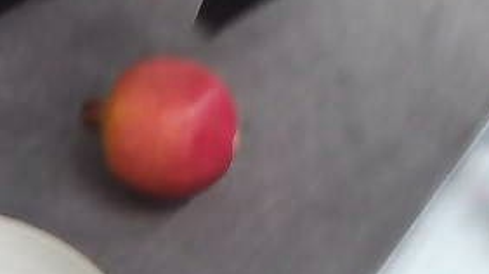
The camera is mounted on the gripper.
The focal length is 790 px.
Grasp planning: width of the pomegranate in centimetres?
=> 8.1 cm
